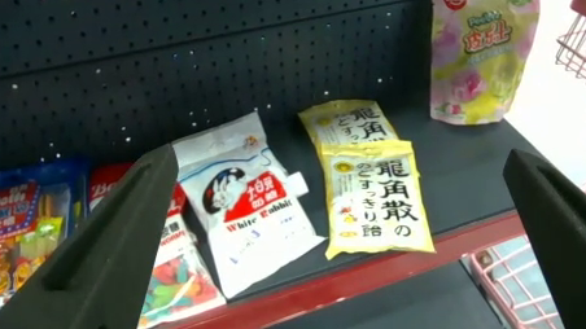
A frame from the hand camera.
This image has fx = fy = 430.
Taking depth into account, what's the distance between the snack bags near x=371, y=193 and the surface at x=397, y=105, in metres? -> 0.220
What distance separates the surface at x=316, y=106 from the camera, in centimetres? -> 69.6
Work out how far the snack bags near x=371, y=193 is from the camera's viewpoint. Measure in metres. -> 0.554
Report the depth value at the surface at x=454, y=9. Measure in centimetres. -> 60.7
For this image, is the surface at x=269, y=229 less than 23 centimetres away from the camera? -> Nope.
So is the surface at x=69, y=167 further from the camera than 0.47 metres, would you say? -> Yep.
